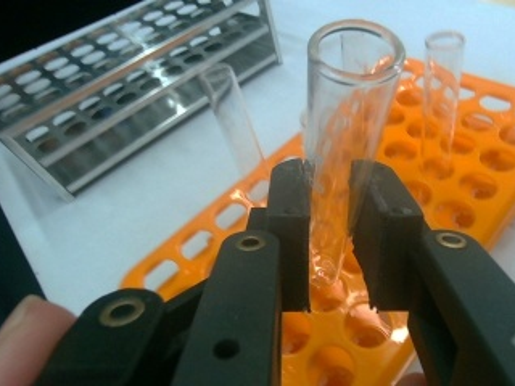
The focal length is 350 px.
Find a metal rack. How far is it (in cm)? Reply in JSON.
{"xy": [97, 78], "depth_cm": 25.7}
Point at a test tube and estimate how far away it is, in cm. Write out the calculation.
Position in the image: (444, 44)
Edge pixels: (424, 104), (456, 105)
Apparent span = sqrt((456 - 424)^2 + (105 - 104)^2) = 32 px
Real span ≈ 1.3 cm
Distance = focal length * real span / apparent span = 350 * 1.3 / 32 = 14.2 cm
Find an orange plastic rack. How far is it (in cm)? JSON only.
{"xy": [348, 348], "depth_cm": 13.4}
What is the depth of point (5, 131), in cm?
23.0
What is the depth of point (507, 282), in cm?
6.2
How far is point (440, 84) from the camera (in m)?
0.146
